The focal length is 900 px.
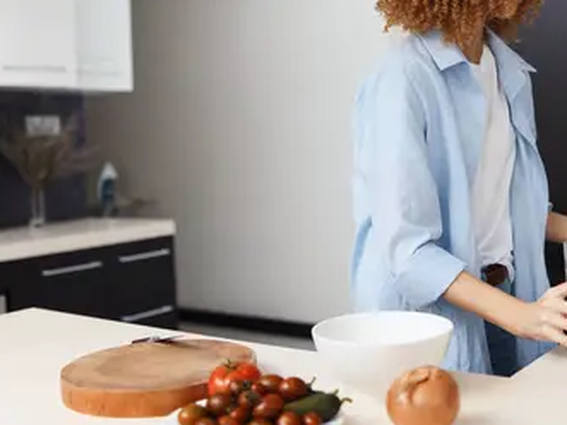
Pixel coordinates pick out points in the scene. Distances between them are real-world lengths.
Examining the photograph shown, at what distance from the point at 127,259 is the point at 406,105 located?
2536 millimetres

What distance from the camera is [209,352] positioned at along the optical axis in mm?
1334

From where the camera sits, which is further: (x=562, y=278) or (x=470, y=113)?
(x=562, y=278)

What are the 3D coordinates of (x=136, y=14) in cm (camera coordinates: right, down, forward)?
(-103, -138, 634)

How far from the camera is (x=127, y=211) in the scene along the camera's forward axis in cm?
638

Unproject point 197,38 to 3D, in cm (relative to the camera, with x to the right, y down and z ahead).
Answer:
(-56, -115, 596)

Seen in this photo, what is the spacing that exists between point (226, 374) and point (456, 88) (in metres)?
0.65

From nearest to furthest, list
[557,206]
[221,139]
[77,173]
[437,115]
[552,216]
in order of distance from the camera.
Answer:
[437,115] → [552,216] → [557,206] → [77,173] → [221,139]

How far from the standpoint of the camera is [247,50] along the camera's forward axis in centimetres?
567

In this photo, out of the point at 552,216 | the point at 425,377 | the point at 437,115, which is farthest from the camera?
the point at 552,216

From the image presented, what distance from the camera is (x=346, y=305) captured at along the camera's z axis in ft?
17.5

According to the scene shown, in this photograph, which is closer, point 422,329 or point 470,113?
point 422,329

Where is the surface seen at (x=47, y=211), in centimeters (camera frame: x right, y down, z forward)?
(-107, -1, 421)

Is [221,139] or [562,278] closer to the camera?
[562,278]

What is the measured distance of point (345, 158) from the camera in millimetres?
5276

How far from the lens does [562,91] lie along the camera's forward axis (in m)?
2.59

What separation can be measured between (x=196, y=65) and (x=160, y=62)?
354 mm

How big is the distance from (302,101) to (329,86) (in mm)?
226

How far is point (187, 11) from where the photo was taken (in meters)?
5.99

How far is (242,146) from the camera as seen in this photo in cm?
577

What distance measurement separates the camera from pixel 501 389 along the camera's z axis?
3.81ft

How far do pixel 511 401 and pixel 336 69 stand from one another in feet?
13.9

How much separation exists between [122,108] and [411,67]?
5331mm
